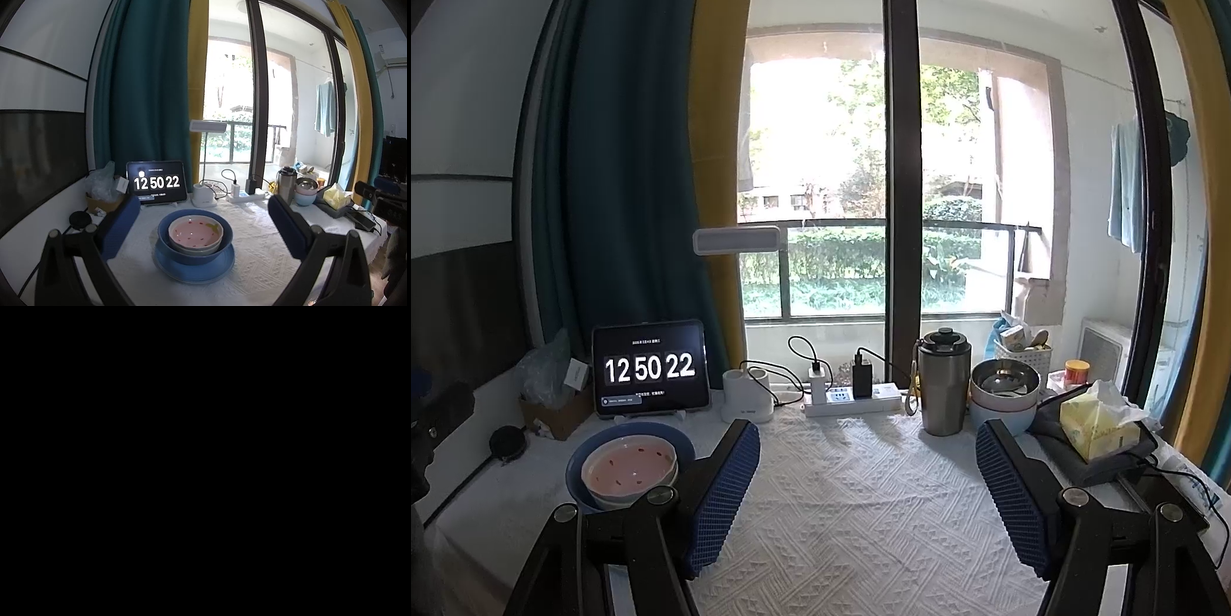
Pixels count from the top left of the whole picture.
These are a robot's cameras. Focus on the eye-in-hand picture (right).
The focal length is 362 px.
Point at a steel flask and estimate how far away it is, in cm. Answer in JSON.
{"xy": [944, 382], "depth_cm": 55.9}
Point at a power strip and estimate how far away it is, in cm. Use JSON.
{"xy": [852, 401], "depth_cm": 66.9}
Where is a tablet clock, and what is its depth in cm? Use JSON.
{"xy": [649, 369], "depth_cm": 61.2}
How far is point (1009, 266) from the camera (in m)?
2.36
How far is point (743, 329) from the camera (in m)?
0.71
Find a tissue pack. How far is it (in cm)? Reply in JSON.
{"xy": [1097, 421], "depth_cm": 43.6}
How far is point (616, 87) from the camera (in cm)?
48.4
